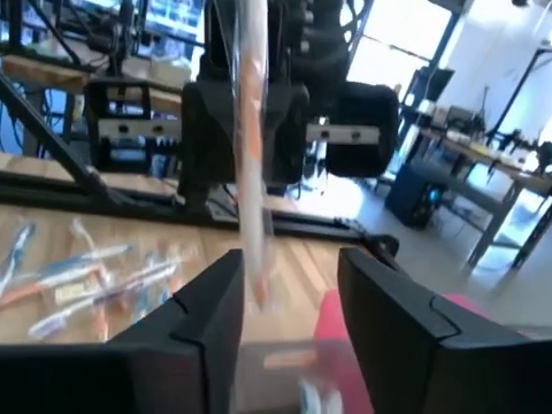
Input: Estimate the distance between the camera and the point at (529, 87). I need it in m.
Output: 3.67 metres
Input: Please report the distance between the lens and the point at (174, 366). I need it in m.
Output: 0.05 metres
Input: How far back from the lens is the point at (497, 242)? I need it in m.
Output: 3.06 metres
